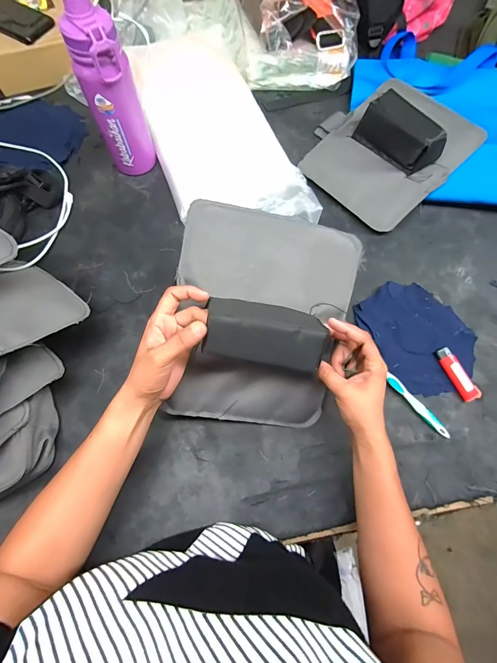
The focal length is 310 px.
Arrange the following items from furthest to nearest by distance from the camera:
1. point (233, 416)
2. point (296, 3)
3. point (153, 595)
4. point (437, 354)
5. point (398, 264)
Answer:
1. point (296, 3)
2. point (398, 264)
3. point (437, 354)
4. point (233, 416)
5. point (153, 595)

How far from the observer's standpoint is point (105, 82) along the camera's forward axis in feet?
1.408

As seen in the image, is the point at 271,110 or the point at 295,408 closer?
the point at 295,408

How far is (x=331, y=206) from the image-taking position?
565 mm

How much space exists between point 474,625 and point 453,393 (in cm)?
110.1

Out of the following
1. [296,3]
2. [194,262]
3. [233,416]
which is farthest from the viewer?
[296,3]

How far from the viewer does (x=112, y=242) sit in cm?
52.7

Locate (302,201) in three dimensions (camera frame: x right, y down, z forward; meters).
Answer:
(0.096, -0.229, 0.546)

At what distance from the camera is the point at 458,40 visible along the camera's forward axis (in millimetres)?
725

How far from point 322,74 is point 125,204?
49.6 cm

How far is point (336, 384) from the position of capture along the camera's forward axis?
0.351 m

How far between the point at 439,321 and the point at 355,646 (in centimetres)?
42.6

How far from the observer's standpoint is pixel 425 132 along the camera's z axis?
501 mm

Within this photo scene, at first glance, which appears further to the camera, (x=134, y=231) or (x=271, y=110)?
(x=271, y=110)

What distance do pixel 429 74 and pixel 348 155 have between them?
25.9cm

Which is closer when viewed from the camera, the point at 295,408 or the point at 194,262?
the point at 194,262

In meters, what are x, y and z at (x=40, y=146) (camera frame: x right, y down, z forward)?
(-0.402, -0.357, 0.600)

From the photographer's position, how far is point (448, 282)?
518 millimetres

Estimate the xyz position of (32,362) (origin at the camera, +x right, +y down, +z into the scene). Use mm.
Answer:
(-277, 40, 397)

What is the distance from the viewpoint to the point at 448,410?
0.443 metres

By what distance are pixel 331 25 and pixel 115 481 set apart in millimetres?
848

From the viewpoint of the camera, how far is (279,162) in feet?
1.906

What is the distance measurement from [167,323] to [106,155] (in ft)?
1.539
